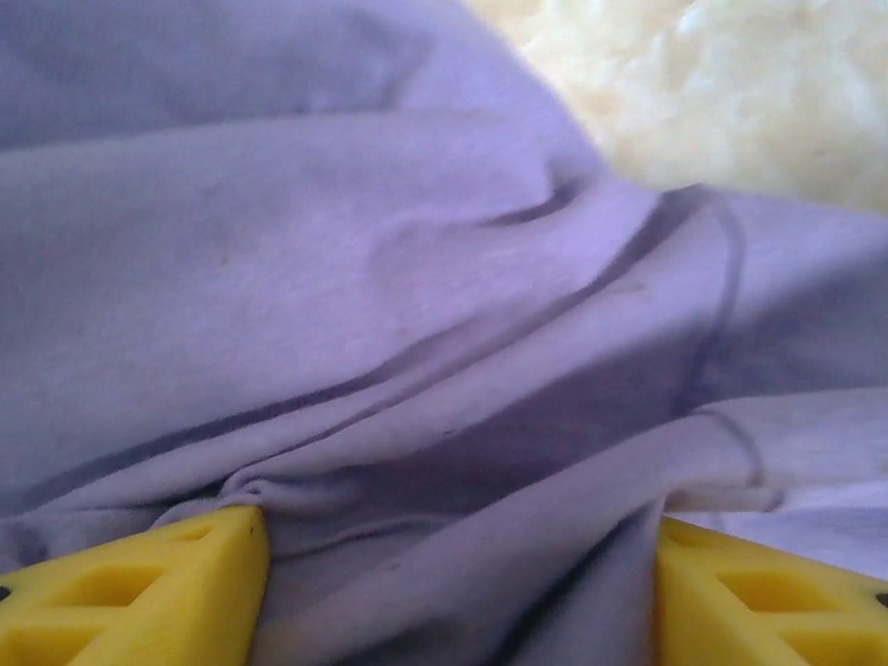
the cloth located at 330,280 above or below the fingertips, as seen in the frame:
Above
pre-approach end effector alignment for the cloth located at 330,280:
Left by 2.0 cm / up by 3.8 cm
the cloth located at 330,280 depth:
9.8 cm
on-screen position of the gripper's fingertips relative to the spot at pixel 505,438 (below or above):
Below
